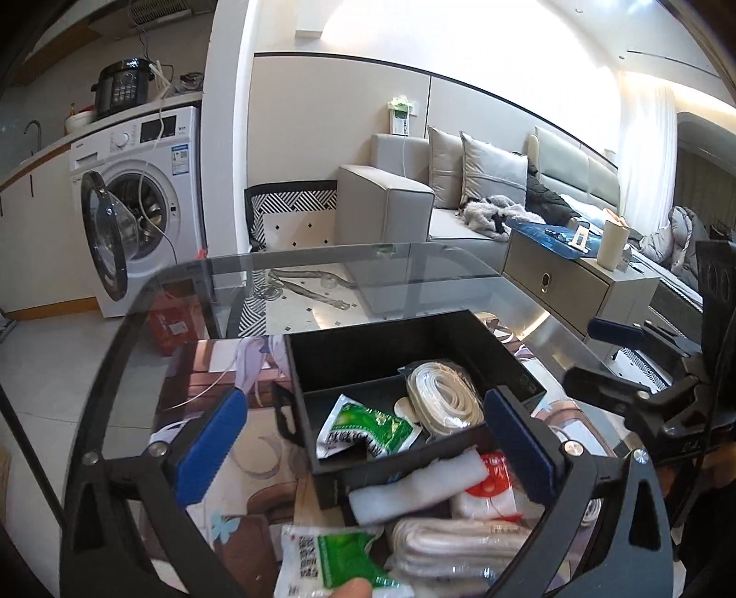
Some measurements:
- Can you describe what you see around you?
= I'm looking over a glass-topped table with an open black box on it, holding a green and white packet and a bundle of pale cord. More packets and another bundle of cord lie in front of the box, between my gripper's blue-padded fingers. Behind the table there's a washing machine with its door open on the left, and a light-coloured sofa with cushions and a bedside cabinet on the right.
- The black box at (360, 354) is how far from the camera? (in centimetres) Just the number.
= 24.8
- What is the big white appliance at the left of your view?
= It's a front-loading washing machine with its round door open.
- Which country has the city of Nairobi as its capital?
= Kenya
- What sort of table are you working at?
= A glass-topped table
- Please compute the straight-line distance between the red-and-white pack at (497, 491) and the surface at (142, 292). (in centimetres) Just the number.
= 56.3
